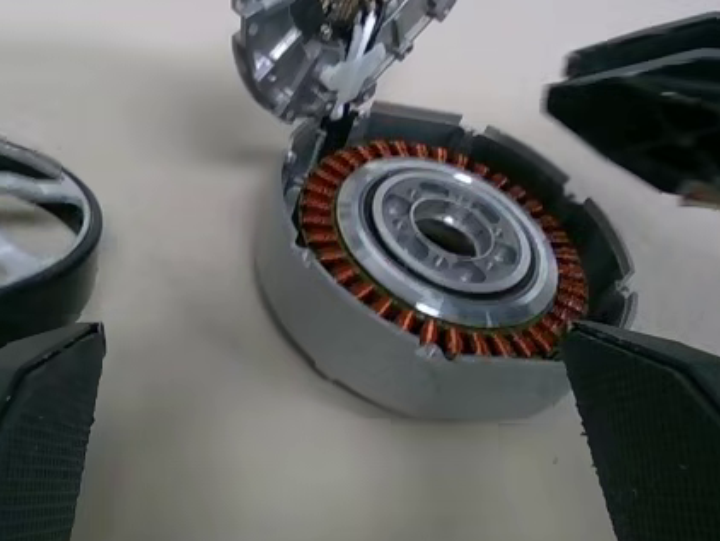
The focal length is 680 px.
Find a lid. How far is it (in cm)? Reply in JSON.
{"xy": [707, 103], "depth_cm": 12.8}
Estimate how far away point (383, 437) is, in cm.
15.2
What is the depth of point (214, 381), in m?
0.150
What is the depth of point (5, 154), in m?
0.162
